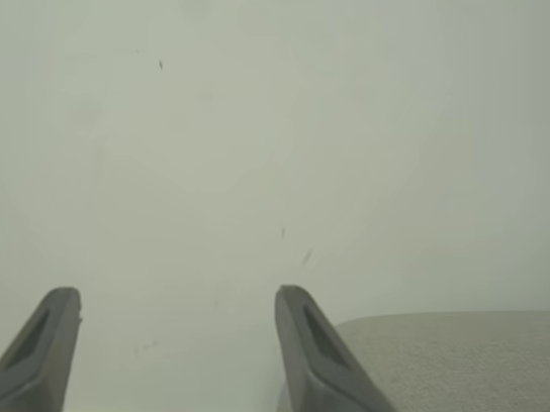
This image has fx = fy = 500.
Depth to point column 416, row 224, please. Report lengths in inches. 25.3
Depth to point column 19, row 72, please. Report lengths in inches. 22.4
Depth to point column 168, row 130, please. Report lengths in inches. 23.5
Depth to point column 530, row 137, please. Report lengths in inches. 24.5
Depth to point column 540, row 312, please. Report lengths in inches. 20.3
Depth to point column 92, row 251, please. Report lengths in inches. 24.6
